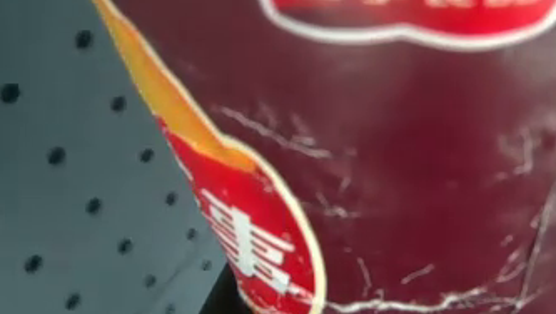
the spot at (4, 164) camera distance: 15.5 centimeters
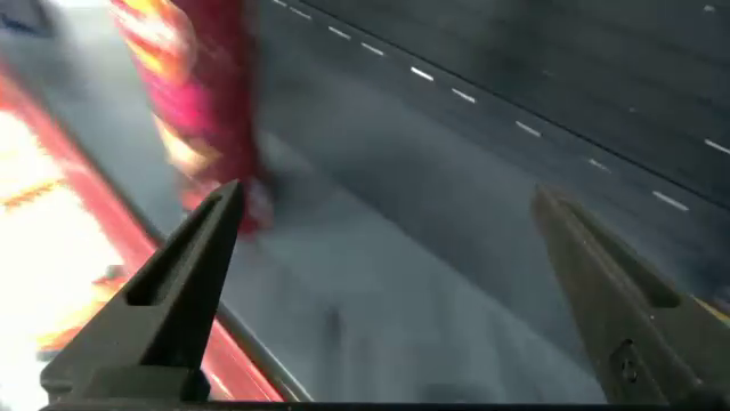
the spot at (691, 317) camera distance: 7.4 centimeters
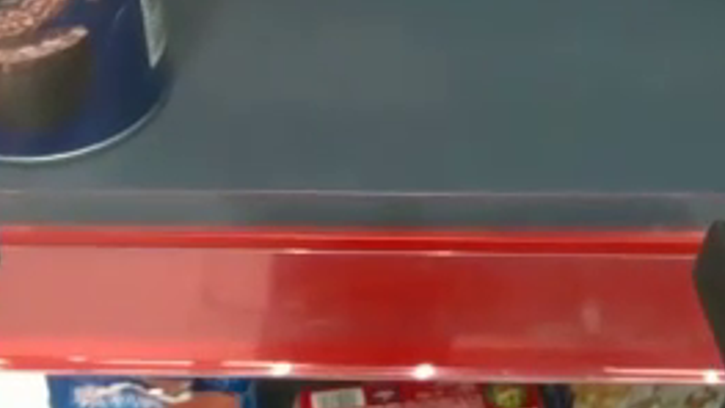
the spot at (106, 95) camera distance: 21.6 centimeters
